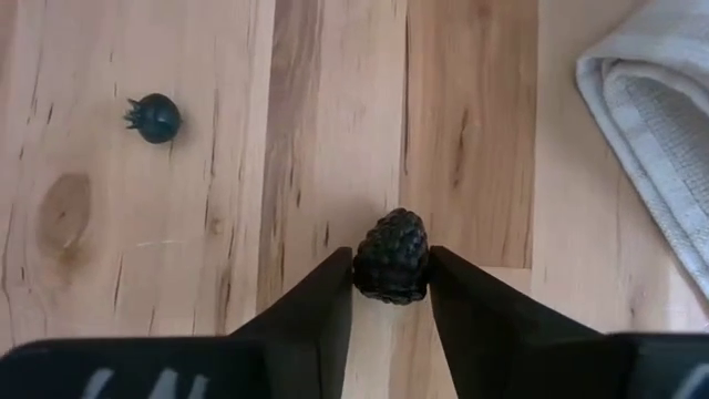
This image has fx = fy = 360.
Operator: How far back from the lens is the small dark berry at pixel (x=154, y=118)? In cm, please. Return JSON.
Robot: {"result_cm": 11.1}
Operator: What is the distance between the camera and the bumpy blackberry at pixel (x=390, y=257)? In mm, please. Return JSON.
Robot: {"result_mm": 99}
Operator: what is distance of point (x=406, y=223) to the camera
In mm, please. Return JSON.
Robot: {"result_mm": 103}
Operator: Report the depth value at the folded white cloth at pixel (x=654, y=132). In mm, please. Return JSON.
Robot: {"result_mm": 107}
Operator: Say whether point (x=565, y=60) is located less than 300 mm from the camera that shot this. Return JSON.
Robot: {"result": true}
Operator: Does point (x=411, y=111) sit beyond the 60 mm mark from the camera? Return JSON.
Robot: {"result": true}
